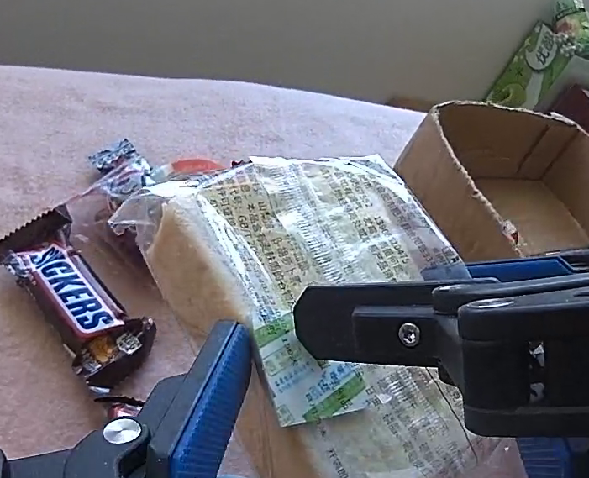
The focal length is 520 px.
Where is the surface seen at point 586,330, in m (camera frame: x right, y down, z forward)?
(0.036, 0.012, 0.057)

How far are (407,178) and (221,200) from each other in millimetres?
199

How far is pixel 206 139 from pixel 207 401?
0.228 metres

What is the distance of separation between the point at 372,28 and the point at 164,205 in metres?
0.745

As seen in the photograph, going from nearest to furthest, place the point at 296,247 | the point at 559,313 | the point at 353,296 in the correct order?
the point at 559,313
the point at 353,296
the point at 296,247

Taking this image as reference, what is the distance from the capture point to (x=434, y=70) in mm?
888

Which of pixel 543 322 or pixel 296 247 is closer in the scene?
pixel 543 322

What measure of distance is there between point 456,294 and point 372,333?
0.022 metres

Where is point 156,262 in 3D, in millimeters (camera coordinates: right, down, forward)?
(-38, 7, 140)

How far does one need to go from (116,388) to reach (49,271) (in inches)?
2.10

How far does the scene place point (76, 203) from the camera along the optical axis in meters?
0.231

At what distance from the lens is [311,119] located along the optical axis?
1.131 feet

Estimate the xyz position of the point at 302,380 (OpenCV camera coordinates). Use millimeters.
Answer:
(1, 34, 122)

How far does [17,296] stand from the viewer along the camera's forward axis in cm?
20.2

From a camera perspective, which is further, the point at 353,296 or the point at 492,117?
the point at 492,117

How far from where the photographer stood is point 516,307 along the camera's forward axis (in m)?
0.063

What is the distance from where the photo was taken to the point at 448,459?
0.125 m

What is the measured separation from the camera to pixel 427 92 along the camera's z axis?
3.050 ft

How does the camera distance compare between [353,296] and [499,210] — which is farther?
[499,210]

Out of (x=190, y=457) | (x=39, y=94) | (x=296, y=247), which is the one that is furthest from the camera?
(x=39, y=94)

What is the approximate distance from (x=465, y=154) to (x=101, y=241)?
0.245 m

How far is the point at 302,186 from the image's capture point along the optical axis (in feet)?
0.499

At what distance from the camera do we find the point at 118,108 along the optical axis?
11.59 inches
